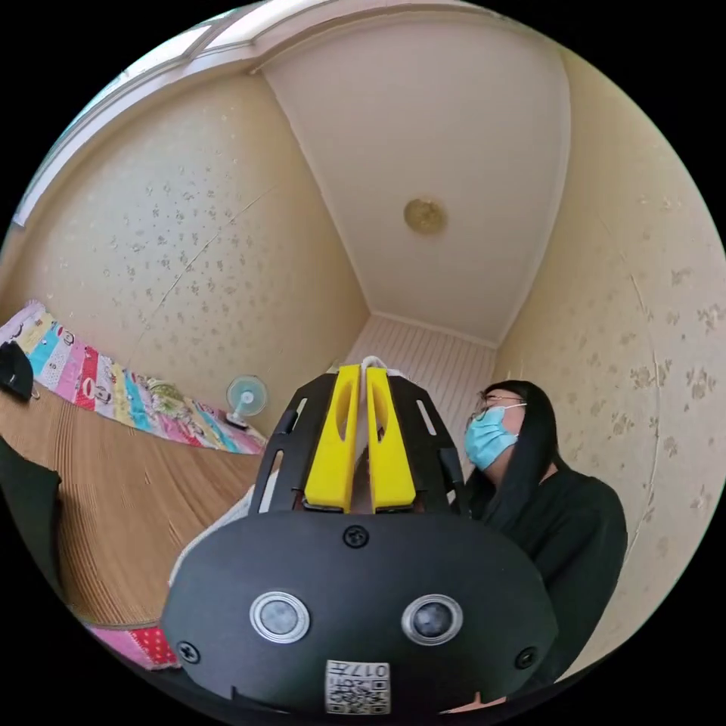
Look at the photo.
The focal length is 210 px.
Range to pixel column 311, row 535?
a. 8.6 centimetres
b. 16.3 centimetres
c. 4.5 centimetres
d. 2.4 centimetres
c
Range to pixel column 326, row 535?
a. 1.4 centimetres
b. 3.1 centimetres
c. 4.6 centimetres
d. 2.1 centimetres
c
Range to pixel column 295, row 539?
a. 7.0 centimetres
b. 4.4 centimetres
b
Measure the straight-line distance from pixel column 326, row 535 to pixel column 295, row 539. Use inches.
0.3 inches
